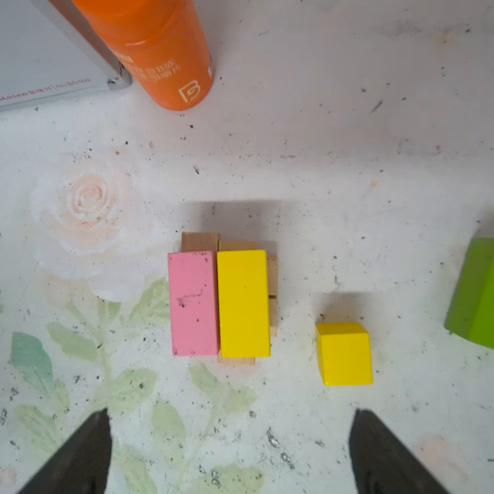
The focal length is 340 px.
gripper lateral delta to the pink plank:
Left 0.019m.
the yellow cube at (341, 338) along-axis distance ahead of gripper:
0.098m.
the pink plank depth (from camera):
0.204m.
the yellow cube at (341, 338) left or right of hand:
Right.
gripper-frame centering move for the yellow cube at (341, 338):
Right 0.071m / down 0.059m.
